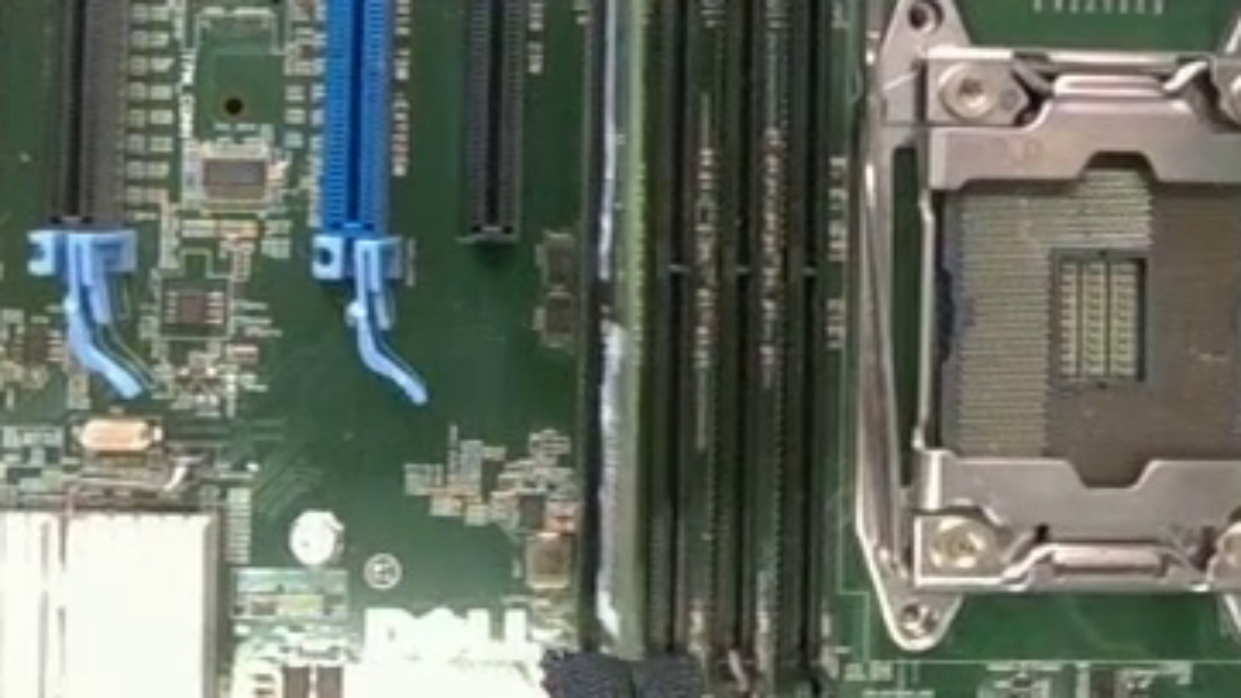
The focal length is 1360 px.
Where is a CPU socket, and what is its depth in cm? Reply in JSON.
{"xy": [1108, 393], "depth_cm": 21.1}
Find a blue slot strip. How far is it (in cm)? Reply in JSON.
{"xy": [352, 249], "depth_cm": 19.8}
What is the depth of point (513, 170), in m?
0.209
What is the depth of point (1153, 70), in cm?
21.2
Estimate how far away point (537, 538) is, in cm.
20.9
